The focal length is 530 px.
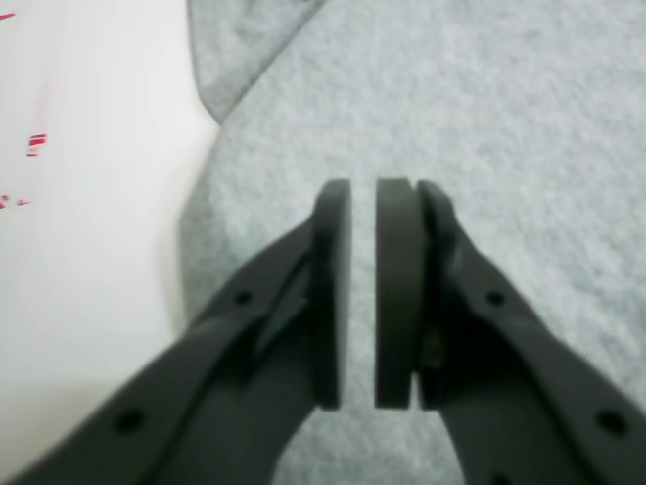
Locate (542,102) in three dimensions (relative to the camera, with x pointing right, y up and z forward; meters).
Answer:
(0.085, 0.054, 0.198)

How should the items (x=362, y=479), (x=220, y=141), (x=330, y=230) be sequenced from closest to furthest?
(x=330, y=230) < (x=362, y=479) < (x=220, y=141)

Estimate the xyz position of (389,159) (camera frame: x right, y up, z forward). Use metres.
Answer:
(0.026, 0.032, 0.205)

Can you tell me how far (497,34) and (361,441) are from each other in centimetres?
17.0

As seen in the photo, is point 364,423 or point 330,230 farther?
point 364,423

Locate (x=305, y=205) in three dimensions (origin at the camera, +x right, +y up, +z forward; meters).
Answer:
(-0.006, 0.014, 0.205)

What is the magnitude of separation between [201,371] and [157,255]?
0.504ft

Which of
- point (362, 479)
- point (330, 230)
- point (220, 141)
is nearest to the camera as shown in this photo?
point (330, 230)

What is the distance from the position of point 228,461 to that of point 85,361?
0.147 metres

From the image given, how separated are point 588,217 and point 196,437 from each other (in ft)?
0.500

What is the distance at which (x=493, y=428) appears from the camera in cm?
7.9

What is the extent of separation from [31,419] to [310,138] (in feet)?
0.477

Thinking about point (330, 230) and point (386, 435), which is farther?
point (386, 435)

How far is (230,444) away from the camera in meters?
0.077

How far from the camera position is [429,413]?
0.519 ft

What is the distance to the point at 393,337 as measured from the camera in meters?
0.096

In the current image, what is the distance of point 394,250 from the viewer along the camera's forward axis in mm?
97

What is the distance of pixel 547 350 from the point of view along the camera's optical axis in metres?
0.072

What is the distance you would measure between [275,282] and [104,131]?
203 mm

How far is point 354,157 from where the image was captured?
210 mm

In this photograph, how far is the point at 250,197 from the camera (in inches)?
8.42

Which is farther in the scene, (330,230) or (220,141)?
(220,141)

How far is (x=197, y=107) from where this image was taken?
25.3 cm
